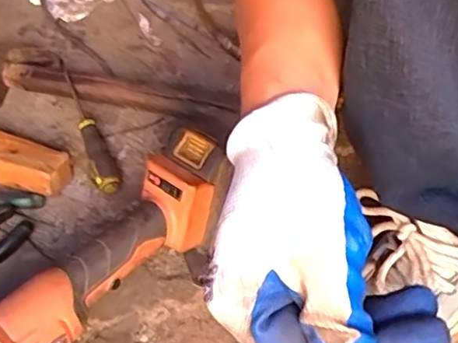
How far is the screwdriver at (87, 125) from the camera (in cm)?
67.8
